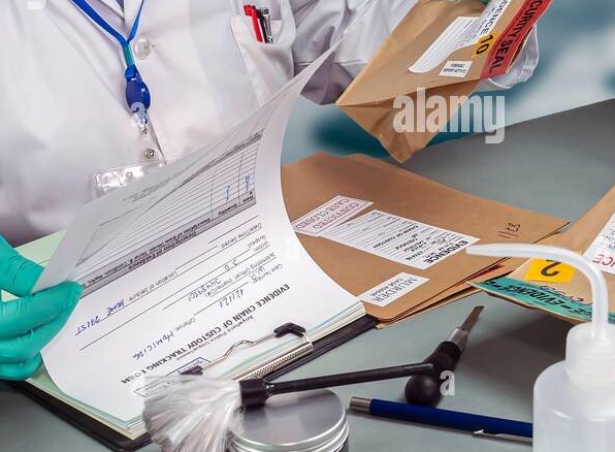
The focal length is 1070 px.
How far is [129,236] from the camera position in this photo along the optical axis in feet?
3.24

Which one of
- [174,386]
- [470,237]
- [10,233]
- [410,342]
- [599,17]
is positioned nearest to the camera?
[174,386]

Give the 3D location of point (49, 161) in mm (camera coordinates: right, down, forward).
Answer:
(-341, -87, 1475)

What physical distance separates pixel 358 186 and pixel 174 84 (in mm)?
325

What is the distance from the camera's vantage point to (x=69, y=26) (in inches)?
57.8

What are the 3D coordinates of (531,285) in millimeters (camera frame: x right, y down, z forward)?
(218, 58, 1025)

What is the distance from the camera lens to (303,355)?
3.40 feet

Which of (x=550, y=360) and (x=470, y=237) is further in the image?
(x=470, y=237)

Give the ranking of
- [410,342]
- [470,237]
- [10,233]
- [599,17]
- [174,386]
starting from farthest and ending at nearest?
1. [599,17]
2. [10,233]
3. [470,237]
4. [410,342]
5. [174,386]

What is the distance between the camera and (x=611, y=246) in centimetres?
108

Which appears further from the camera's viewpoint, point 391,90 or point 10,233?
point 10,233

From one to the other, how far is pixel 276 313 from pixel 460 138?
2.17ft

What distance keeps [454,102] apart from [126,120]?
1.68 feet

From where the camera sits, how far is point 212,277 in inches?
41.9

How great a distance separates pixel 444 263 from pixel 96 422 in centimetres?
42

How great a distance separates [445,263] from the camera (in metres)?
1.19

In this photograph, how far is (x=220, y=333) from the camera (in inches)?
40.7

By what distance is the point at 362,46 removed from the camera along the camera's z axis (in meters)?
1.68

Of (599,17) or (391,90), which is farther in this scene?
(599,17)

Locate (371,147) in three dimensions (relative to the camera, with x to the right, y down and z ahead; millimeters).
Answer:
(143, -176, 2369)

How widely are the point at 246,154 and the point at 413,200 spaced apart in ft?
1.25

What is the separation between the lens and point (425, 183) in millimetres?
1410

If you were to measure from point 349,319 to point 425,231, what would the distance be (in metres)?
0.23
